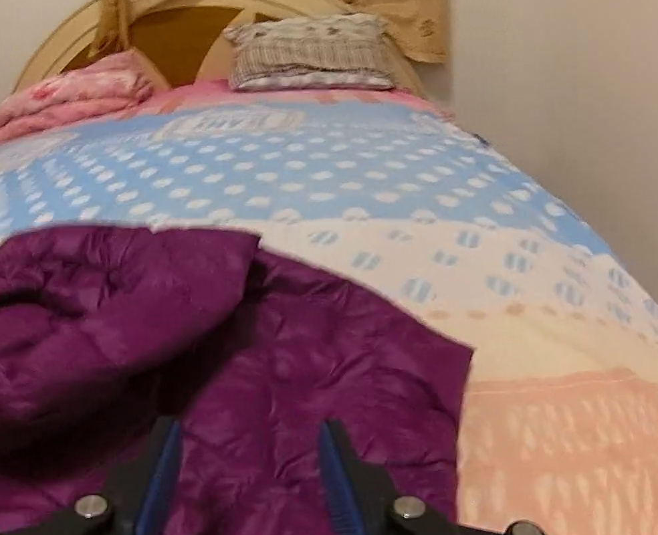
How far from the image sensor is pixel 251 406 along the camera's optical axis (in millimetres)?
185

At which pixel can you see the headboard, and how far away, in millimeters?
(183, 13), 1351 millimeters

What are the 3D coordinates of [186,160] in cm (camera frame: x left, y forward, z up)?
(21.8, 60.9, 17.4)

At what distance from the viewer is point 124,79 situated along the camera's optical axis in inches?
45.84

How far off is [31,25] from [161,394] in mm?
2020

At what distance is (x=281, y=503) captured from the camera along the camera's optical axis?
137 millimetres

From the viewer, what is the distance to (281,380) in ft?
0.671

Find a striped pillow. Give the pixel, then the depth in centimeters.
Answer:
(310, 53), 131.0 centimeters

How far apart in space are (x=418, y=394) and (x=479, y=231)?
0.269 metres

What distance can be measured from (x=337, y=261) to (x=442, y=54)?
1.533 metres

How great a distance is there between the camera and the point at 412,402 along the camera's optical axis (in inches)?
7.58

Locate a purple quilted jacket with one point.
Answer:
[136,445]

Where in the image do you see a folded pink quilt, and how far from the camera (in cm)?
(76, 97), 108.7 cm

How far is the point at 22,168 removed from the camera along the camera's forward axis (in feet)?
2.227

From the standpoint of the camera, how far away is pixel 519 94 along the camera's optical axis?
1609mm

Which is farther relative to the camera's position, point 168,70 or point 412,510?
point 168,70

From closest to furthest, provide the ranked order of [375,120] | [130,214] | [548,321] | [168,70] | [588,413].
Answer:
1. [588,413]
2. [548,321]
3. [130,214]
4. [375,120]
5. [168,70]

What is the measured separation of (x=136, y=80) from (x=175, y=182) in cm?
97.0

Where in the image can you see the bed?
[611, 471]

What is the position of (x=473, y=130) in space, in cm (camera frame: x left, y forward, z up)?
(-66.8, 171.1, 62.2)

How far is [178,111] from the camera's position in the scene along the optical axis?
101.4 centimetres

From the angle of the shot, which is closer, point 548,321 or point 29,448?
point 29,448
